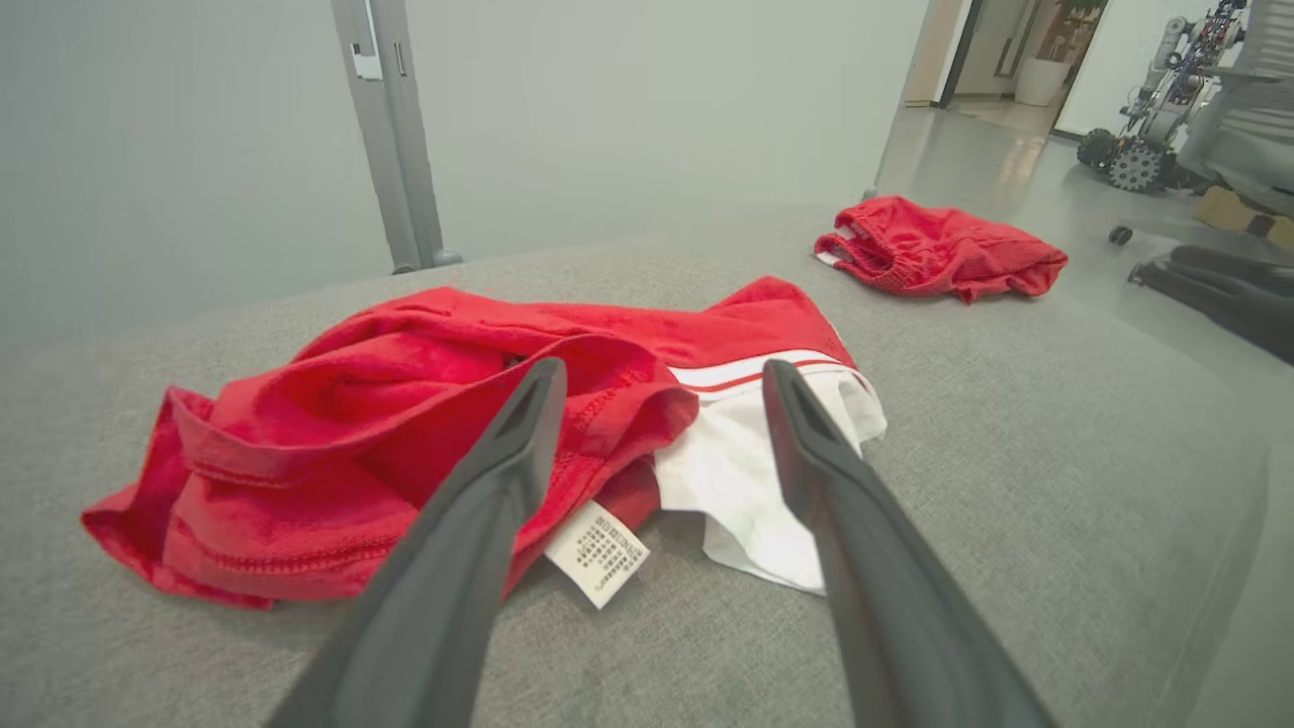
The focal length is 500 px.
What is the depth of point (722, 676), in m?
0.17
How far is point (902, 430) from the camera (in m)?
0.27
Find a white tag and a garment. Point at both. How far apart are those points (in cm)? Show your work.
White tag: at (594, 549), depth ≈ 17.5 cm
Garment: at (918, 251), depth ≈ 37.9 cm
Gap in the image plane ≈ 27.1 cm
Depth gap = 37.9 - 17.5 = 20.4 cm
Distance = √(gap in the image plane² + depth gap²) = √(27.1² + 20.4²) = 33.9 cm
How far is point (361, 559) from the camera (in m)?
0.16
